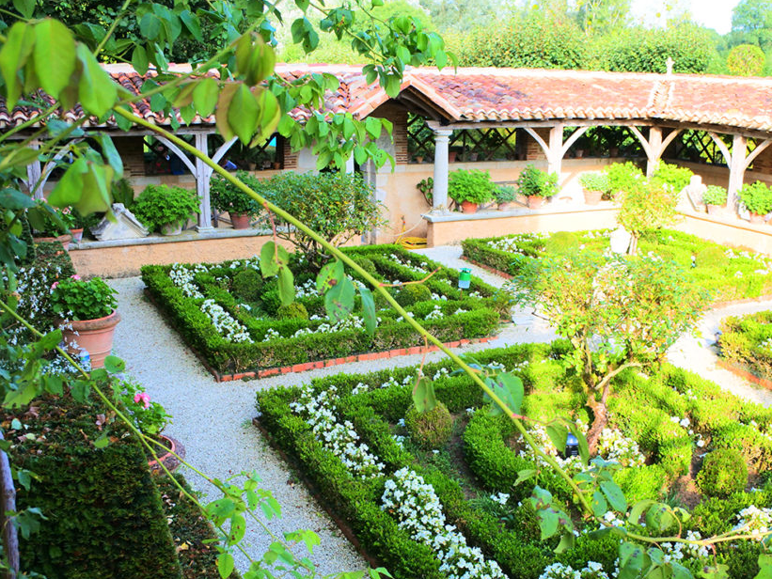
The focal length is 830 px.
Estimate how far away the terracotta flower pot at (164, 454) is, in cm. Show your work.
Edges: (160, 435), (160, 473)
Actual size ~ 28.2 cm
Apparent size = 473 - 435 = 38 px
Depth = focal length * actual size / apparent size = 830 * 28.2 / 38 = 615.9 cm
